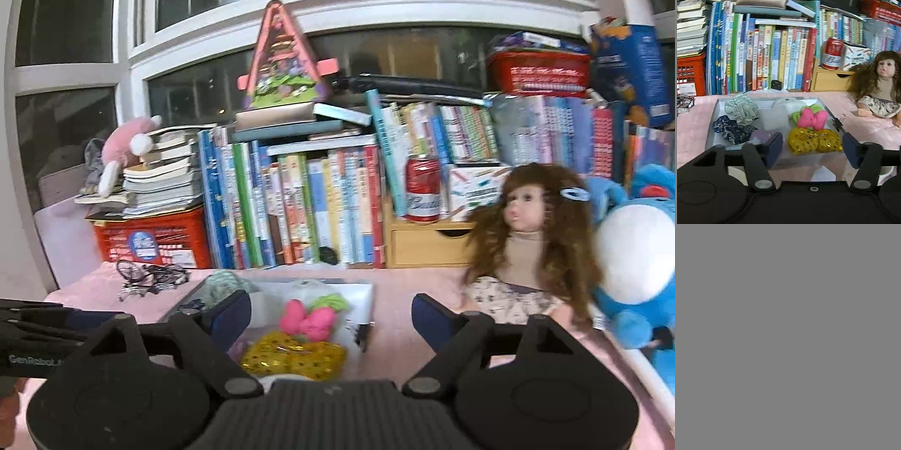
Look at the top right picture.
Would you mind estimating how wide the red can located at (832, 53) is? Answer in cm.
around 6.0 cm
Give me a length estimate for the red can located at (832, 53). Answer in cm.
around 11.6 cm
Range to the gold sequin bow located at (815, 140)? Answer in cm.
around 32.8 cm
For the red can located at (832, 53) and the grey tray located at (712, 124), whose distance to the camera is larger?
the red can
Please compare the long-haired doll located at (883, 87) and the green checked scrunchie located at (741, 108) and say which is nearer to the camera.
the green checked scrunchie
